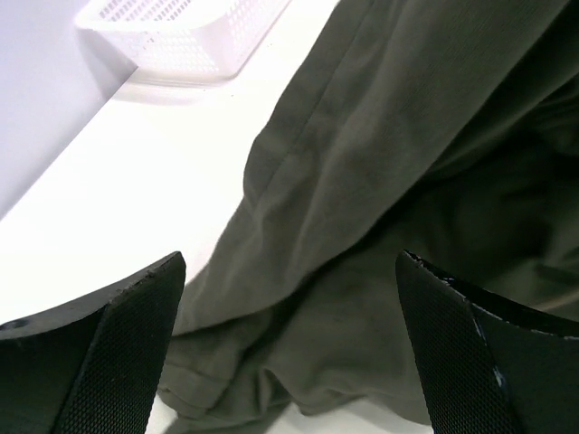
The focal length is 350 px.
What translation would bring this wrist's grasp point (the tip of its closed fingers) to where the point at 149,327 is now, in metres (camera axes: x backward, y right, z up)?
(0.032, -0.044, -0.018)

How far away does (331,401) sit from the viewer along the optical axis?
0.241m

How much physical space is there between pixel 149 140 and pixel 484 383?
493 mm

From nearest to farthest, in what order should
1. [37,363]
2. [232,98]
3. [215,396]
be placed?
1. [37,363]
2. [215,396]
3. [232,98]

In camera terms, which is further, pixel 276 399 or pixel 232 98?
pixel 232 98

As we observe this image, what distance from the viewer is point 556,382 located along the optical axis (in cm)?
6.1

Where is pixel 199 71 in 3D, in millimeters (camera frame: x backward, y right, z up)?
(-529, -131, 218)

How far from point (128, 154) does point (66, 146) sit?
13.7cm

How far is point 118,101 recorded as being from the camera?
0.571 meters

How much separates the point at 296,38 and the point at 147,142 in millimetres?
266

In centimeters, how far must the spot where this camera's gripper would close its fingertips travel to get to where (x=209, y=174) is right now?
29.4

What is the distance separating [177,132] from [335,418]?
39.2 centimetres

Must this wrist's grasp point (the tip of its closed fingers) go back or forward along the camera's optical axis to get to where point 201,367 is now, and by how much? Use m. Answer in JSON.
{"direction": "forward", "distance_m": 0.100}

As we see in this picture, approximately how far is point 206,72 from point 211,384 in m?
0.432

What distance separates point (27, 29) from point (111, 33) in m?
0.101

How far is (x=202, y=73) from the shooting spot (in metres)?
0.530

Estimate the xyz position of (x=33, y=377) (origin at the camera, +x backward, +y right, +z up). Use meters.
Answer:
(-0.066, -0.047, -0.029)

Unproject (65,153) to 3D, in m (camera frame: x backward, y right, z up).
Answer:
(-0.527, -0.327, 0.097)

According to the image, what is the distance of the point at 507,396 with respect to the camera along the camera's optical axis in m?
0.075

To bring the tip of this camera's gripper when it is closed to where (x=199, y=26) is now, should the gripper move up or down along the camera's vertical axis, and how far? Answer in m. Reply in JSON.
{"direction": "up", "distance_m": 0.245}

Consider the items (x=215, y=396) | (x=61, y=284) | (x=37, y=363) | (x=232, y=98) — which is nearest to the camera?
(x=37, y=363)

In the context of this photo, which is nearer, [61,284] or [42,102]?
[61,284]

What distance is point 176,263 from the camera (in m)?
0.147

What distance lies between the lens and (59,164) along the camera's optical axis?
0.515 m

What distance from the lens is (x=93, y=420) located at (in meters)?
0.086

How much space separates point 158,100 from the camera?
54.1cm
